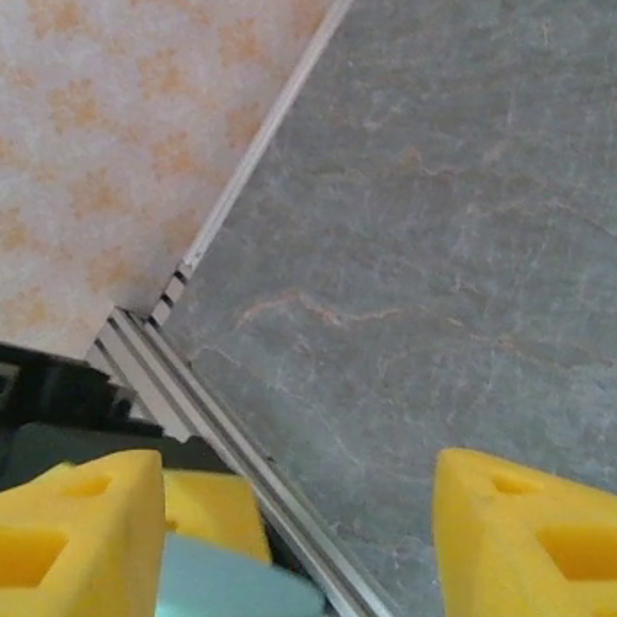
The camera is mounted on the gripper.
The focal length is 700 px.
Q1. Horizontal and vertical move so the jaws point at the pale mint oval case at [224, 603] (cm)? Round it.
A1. 1 centimetre to the left, 3 centimetres down.

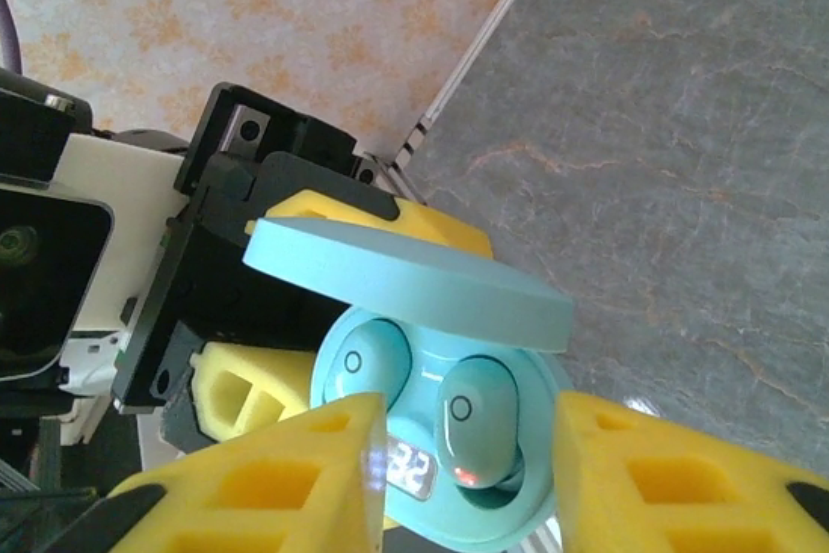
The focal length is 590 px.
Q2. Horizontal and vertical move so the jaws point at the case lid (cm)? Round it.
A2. 0 centimetres to the left, 3 centimetres up.

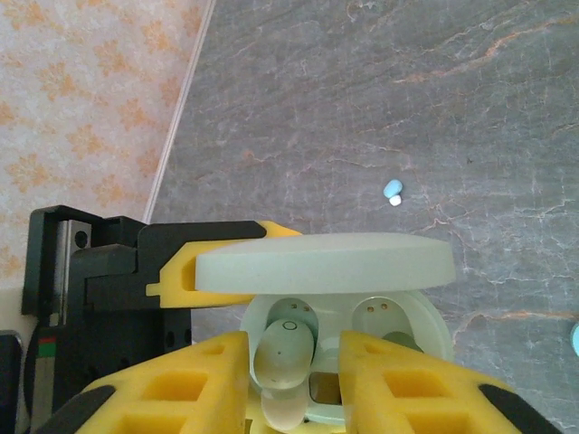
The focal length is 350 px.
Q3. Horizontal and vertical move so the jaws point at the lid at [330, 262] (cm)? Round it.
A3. 1 centimetre to the right, 3 centimetres up.

